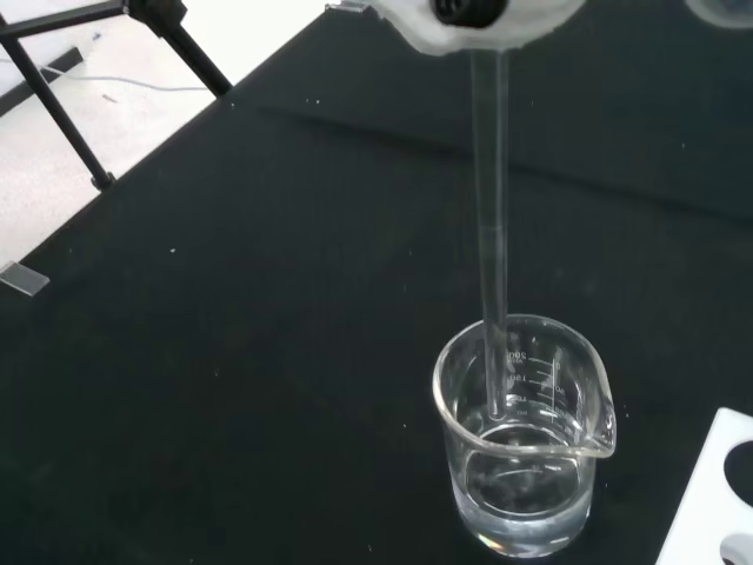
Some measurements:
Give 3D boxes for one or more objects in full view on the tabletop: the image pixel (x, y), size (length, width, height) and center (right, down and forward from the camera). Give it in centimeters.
1. clear glass beaker: [522, 480]; [6.5, 6.4, 9.7]; [6.3, 7.1, 31.6] cm

